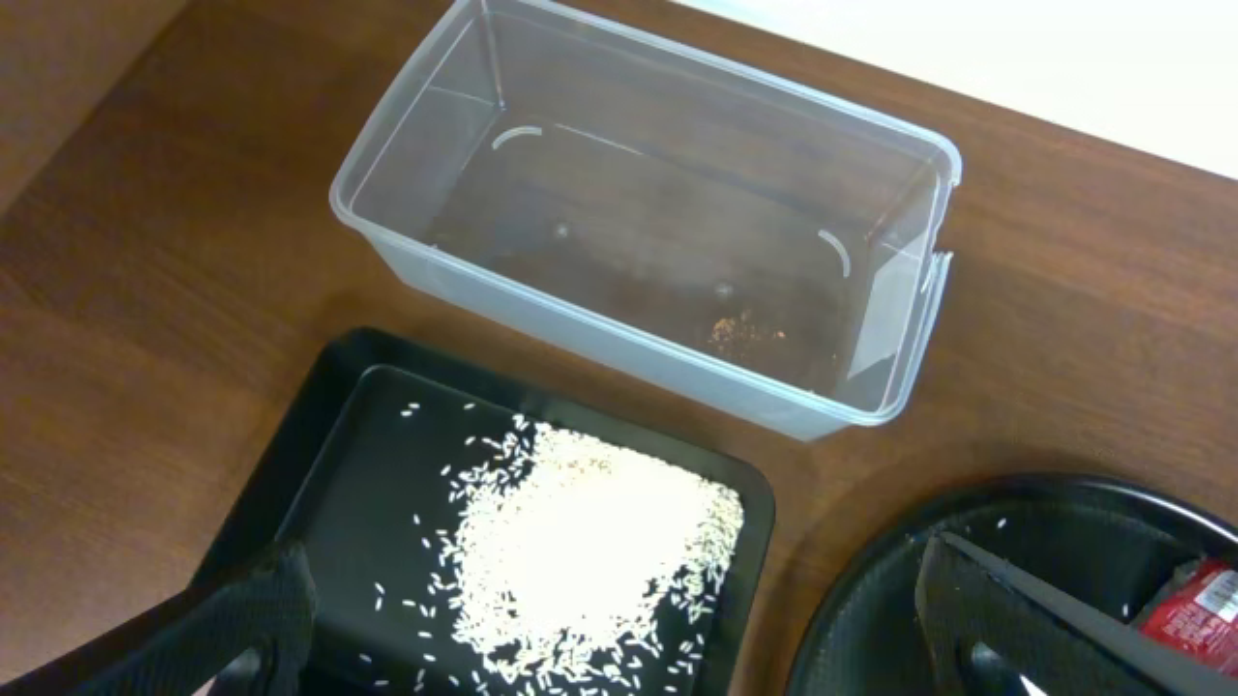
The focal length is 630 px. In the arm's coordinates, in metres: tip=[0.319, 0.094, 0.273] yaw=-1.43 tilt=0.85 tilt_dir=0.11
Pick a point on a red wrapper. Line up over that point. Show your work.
Red wrapper: at (1188, 625)
Spot straight below the gripper: (598, 596)
Gap right in the picture ≈ 0.328 m
Gap up in the picture ≈ -0.011 m
Picture right, in the arm's axes = (cos(yaw), sin(yaw)) = (cos(-1.43), sin(-1.43)) = (0.140, -0.990)
Picture up, in the arm's axes = (-sin(yaw), cos(yaw)) = (0.990, 0.140)
Move = gap right * picture right + gap up * picture up = 0.328 * (0.140, -0.990) + (-0.011) * (0.990, 0.140) = (0.035, -0.326) m
Goal = tip + move = (0.319, 0.094) + (0.035, -0.326) = (0.354, -0.232) m
Length of the move = sqrt(0.035^2 + (-0.326)^2) = 0.328 m
Lined up before moving (within 0.02 m)? 0.328 >= 0.02, so no
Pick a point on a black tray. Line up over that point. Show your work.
Black tray: at (345, 480)
Spot straight below the gripper: (598, 596)
Gap right in the picture ≈ -0.152 m
Gap up in the picture ≈ 0.062 m
Picture right, in the arm's axes = (cos(yaw), sin(yaw)) = (cos(-1.43), sin(-1.43)) = (0.140, -0.990)
Picture up, in the arm's axes = (-sin(yaw), cos(yaw)) = (0.990, 0.140)
Move = gap right * picture right + gap up * picture up = -0.152 * (0.140, -0.990) + 0.062 * (0.990, 0.140) = (0.040, 0.159) m
Goal = tip + move = (0.319, 0.094) + (0.040, 0.159) = (0.359, 0.253) m
Length of the move = sqrt(0.040^2 + 0.159^2) = 0.164 m
Lined up before moving (within 0.02 m)? 0.164 >= 0.02, so no
